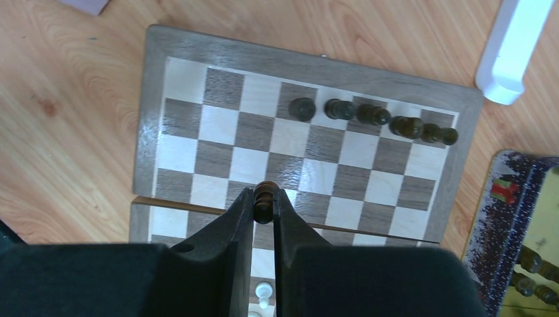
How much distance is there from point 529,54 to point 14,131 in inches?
18.22

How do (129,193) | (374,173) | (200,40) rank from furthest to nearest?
(129,193)
(374,173)
(200,40)

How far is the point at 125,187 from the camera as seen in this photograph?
273mm

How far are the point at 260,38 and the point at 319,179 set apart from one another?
135 mm

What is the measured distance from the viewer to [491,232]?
0.895ft

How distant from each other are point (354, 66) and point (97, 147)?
243 millimetres

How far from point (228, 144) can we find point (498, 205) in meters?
0.26

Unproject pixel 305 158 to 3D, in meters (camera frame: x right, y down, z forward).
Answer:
(0.022, 0.000, 0.249)

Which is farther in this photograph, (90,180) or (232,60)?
(90,180)

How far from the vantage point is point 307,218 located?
0.26m

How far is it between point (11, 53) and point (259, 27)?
0.22m

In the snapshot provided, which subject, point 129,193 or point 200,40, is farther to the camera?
point 129,193

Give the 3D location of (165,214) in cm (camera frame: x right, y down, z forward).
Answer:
(-10.2, 5.0, 25.4)

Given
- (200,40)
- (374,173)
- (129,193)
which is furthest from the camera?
(129,193)

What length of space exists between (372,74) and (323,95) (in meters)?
0.04

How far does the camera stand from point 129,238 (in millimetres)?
259

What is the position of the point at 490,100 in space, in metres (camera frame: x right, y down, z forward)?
(0.184, -0.051, 0.248)

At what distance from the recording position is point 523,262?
10.70 inches

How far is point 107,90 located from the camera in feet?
0.83

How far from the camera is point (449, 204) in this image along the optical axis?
264 mm

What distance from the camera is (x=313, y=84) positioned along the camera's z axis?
0.24 m

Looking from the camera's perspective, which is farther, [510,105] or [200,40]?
[510,105]

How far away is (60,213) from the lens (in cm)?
27.5
